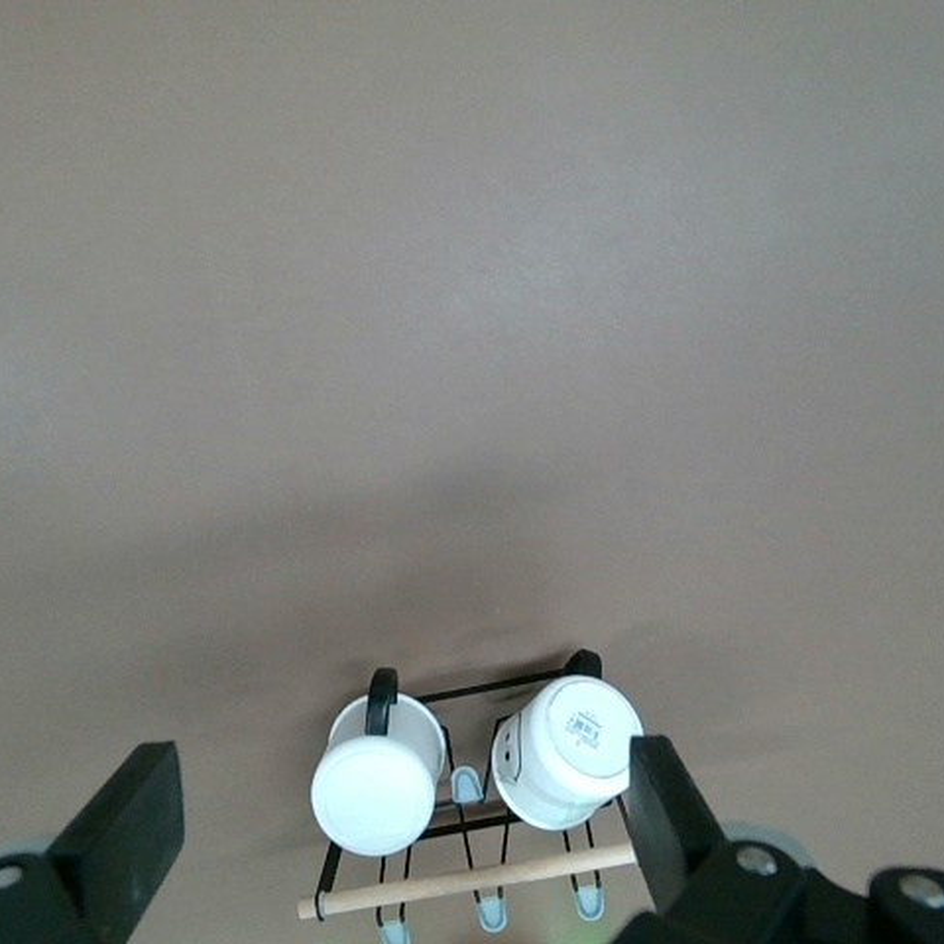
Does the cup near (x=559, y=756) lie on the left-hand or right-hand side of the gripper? Going by the photo, right.
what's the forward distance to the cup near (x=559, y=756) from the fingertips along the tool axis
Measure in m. Around 0.335 meters forward.
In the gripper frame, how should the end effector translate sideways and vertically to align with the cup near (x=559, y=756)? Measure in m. Move the gripper 0.083 meters right and 0.172 meters down.
